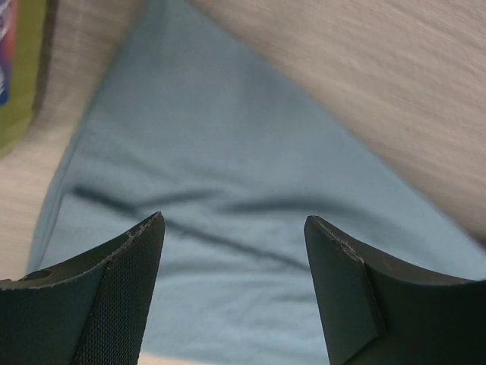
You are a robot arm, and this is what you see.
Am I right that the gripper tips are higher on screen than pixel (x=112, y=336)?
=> yes
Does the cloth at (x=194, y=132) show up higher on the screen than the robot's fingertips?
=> yes
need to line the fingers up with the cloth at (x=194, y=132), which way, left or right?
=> left
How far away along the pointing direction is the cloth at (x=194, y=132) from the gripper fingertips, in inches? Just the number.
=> 4.4
